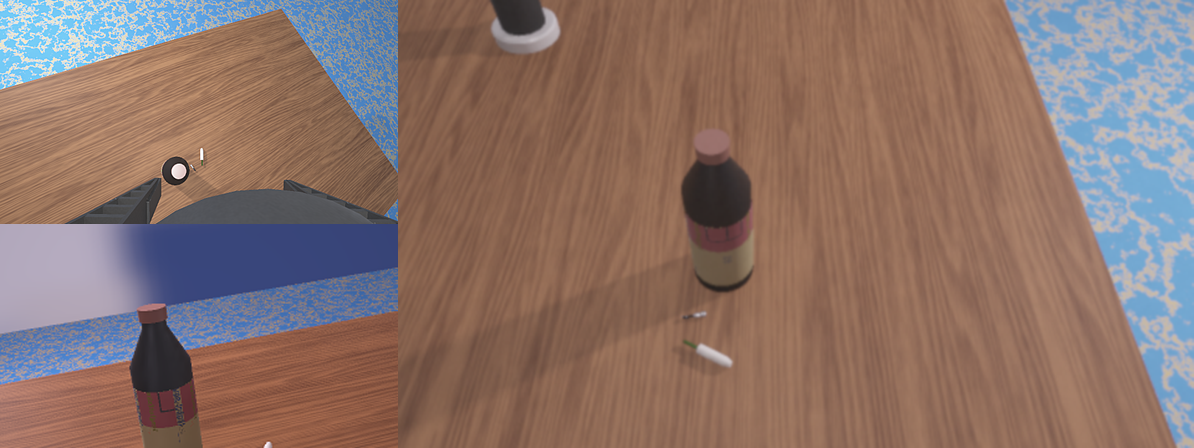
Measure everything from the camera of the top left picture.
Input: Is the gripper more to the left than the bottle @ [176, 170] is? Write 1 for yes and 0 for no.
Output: 0
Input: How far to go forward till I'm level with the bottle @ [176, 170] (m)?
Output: 0.229 m
